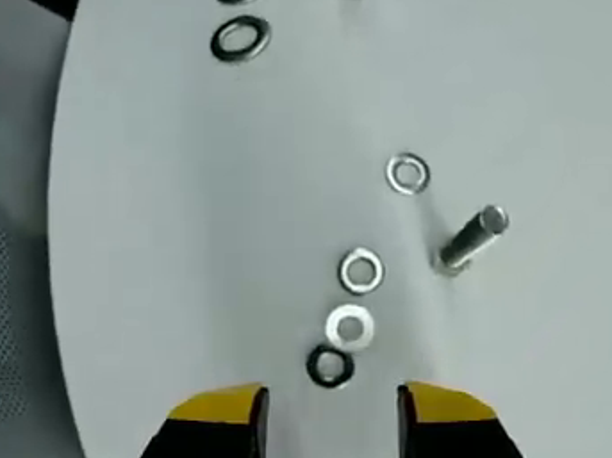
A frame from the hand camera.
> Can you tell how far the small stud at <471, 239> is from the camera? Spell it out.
One hundred five millimetres
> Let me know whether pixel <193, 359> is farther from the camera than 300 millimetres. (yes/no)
No
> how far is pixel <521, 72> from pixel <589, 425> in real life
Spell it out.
One hundred eighty-one millimetres
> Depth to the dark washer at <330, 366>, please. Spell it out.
One hundred forty-six millimetres
